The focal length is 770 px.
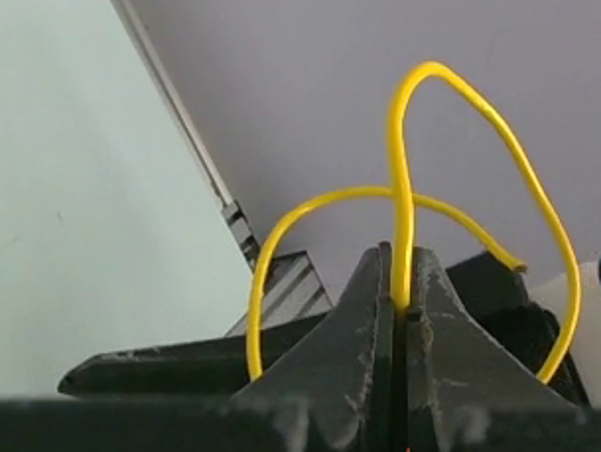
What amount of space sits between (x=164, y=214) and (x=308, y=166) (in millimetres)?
168

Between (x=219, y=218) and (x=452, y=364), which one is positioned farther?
(x=219, y=218)

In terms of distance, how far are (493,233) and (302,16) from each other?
283 mm

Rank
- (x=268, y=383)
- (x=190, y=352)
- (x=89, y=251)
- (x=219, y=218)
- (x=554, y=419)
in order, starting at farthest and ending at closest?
1. (x=219, y=218)
2. (x=89, y=251)
3. (x=190, y=352)
4. (x=268, y=383)
5. (x=554, y=419)

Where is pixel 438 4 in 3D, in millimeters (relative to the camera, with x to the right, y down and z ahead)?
(123, -198, 670)

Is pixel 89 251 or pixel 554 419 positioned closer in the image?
pixel 554 419

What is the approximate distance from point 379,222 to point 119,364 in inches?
24.45

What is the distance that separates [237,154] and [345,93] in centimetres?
14.8

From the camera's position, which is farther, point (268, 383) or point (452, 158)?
point (452, 158)

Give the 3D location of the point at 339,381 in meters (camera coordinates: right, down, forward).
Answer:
(0.004, 0.016, 0.083)

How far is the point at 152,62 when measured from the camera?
77.4 cm

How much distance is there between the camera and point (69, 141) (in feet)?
2.15

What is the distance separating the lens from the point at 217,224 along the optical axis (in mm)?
771

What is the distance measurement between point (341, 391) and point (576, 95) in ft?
2.07

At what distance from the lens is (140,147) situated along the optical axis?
0.72 m

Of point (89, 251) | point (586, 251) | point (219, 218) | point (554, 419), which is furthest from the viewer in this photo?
point (219, 218)

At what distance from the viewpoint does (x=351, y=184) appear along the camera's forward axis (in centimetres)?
80.0

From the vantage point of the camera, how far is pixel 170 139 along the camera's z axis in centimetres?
74.7

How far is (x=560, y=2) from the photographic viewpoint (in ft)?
2.03

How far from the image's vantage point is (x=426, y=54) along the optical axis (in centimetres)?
69.6

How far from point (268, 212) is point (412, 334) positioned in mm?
759

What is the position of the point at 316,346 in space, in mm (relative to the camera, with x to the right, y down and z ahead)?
(2, 15, 96)

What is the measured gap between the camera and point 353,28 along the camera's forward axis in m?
0.72
